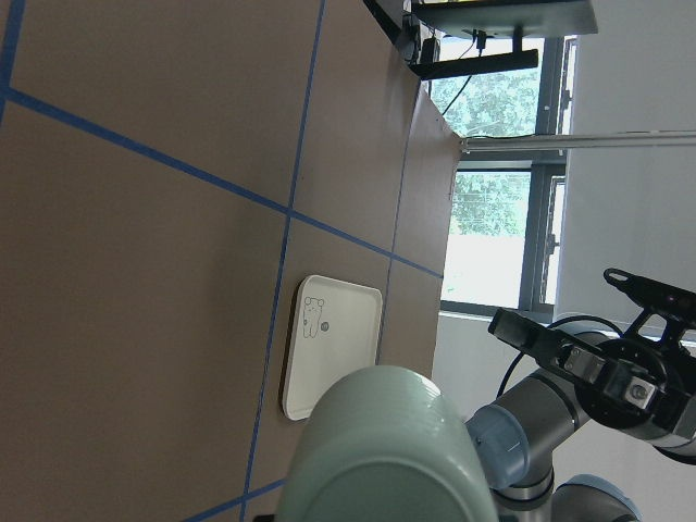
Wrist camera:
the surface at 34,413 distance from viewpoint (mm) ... 420
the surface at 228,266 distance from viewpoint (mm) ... 619
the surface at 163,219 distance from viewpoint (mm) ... 524
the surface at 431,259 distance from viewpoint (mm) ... 1307
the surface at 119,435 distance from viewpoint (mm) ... 497
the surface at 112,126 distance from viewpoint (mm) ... 461
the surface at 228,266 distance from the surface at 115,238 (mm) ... 164
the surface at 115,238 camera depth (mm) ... 475
